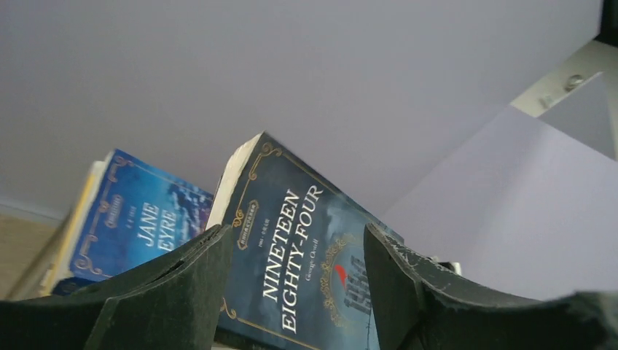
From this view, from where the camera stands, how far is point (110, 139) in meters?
0.59

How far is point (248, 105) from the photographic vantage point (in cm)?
63.8

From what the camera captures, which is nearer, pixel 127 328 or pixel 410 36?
pixel 127 328

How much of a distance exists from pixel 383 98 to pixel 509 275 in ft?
1.73

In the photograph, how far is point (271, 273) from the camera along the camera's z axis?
0.21m

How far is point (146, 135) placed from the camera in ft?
2.01

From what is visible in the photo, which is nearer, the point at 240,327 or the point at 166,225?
the point at 240,327

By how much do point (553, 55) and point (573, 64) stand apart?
57.71 inches

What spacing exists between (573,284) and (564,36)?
0.61m

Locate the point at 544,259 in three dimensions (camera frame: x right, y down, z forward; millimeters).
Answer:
(536, 190, 720)

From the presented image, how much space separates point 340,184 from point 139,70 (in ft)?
1.82

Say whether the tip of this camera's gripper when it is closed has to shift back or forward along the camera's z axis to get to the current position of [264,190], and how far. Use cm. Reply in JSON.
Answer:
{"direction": "forward", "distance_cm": 8.5}

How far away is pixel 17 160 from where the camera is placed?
0.56 m

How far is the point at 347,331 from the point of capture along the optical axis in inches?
10.00

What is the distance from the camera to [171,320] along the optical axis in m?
0.08

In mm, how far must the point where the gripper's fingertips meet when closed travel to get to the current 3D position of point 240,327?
78

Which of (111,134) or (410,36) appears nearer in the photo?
(111,134)

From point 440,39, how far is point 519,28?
22.0 centimetres

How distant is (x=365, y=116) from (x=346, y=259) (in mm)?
531

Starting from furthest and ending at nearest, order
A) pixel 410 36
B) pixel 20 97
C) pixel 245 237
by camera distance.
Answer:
1. pixel 410 36
2. pixel 20 97
3. pixel 245 237

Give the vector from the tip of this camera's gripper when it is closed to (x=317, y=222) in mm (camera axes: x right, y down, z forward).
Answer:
(11, 13, 115)

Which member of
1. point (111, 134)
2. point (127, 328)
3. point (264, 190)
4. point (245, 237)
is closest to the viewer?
point (127, 328)

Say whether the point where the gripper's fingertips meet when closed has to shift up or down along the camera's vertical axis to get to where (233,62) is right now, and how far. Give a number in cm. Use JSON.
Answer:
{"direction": "up", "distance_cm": 23.6}

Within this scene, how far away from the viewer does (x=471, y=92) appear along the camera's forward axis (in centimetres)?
81.7

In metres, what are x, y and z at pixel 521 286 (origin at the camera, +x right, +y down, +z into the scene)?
(0.490, 0.257, 0.731)

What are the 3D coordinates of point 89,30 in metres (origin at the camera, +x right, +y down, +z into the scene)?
(-0.345, -0.226, 0.476)

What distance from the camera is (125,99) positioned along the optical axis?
0.56 meters
